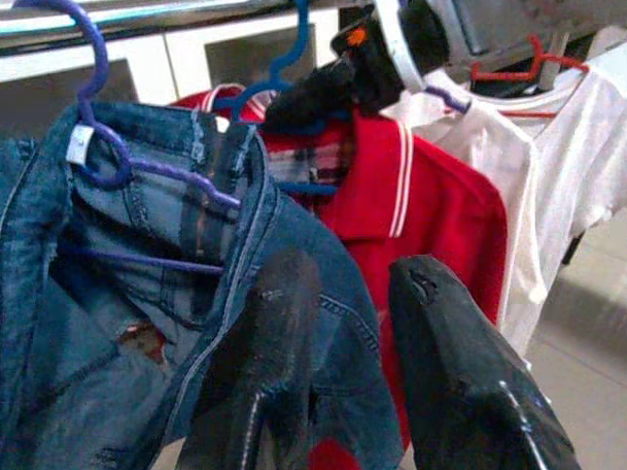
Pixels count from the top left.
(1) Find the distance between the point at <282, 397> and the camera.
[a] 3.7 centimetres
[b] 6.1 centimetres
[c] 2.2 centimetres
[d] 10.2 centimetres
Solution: b
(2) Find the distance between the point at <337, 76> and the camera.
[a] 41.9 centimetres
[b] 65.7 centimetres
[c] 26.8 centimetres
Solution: c
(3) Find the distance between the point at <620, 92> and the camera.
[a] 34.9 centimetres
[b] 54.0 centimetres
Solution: b
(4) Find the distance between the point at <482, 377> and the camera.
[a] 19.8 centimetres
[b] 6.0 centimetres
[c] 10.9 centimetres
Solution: b
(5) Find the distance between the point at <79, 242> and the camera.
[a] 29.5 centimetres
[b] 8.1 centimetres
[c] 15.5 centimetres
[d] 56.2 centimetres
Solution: a
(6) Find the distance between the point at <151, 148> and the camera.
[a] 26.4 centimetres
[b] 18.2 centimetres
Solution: a
